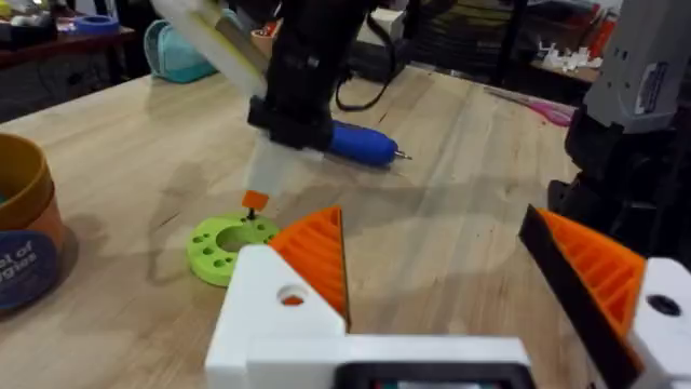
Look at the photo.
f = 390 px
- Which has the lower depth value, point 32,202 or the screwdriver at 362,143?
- point 32,202
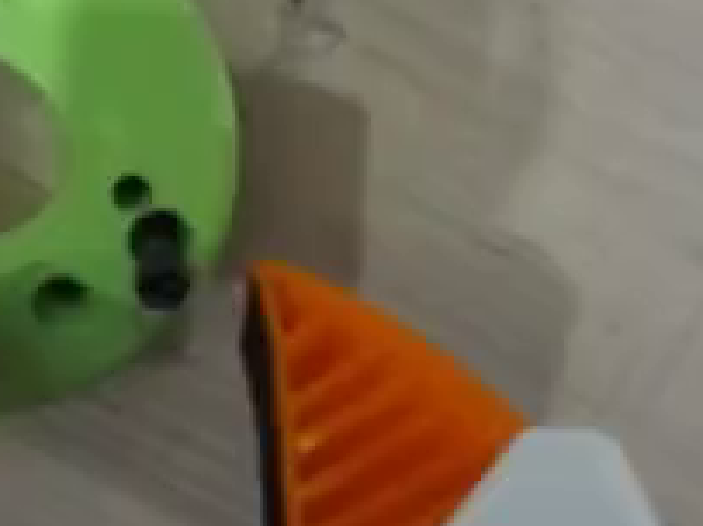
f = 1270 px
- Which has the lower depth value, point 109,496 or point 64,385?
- point 64,385
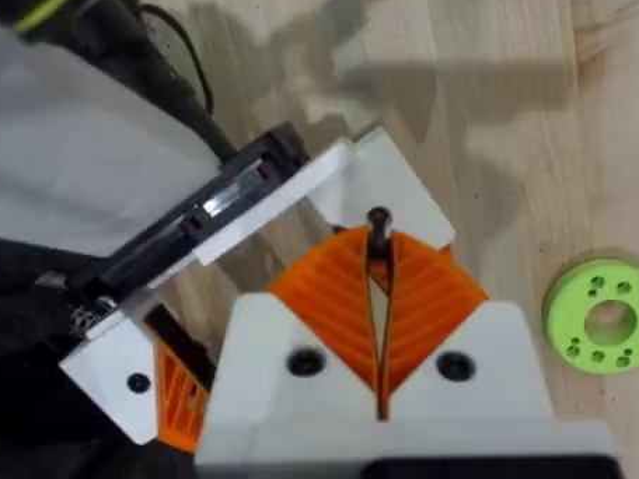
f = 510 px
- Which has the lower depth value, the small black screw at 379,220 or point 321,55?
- the small black screw at 379,220
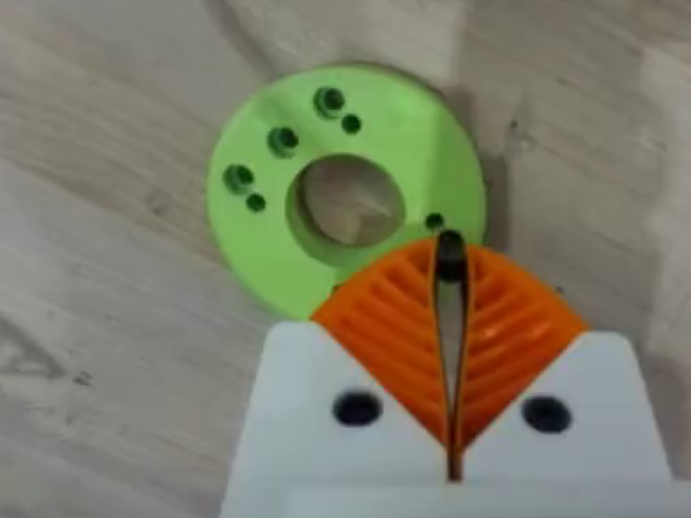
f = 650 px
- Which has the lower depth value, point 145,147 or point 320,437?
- point 320,437
